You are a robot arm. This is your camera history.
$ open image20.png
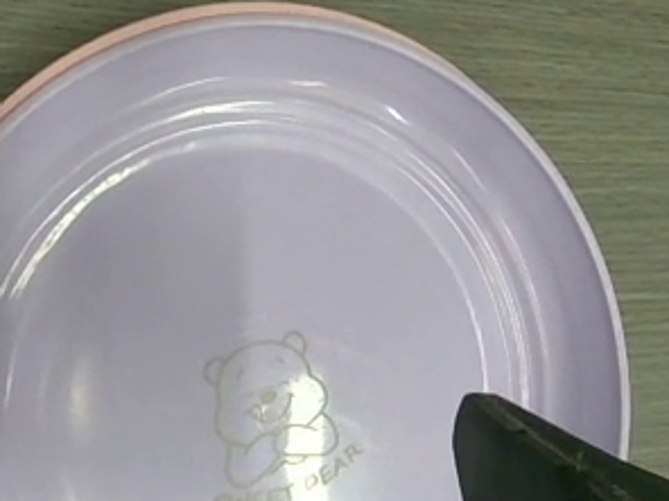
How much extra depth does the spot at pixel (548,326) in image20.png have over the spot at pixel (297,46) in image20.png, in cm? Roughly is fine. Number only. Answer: 4
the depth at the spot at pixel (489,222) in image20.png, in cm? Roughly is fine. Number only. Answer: 26
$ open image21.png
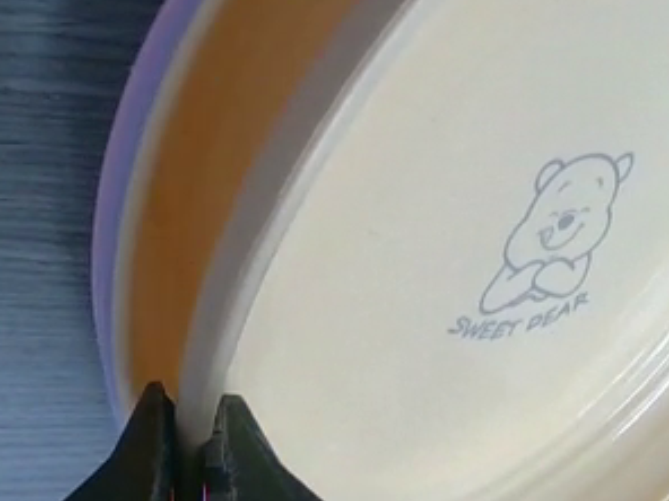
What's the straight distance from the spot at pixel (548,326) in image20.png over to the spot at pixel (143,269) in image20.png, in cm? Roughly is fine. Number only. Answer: 12
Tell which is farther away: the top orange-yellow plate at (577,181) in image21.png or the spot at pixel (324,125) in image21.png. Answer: top orange-yellow plate at (577,181) in image21.png
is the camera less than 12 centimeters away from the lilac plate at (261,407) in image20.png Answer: no
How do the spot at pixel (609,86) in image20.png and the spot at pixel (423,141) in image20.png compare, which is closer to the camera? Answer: spot at pixel (423,141) in image20.png
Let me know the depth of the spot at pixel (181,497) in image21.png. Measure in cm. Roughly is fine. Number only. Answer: 9
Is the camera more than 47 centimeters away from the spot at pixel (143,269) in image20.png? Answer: no
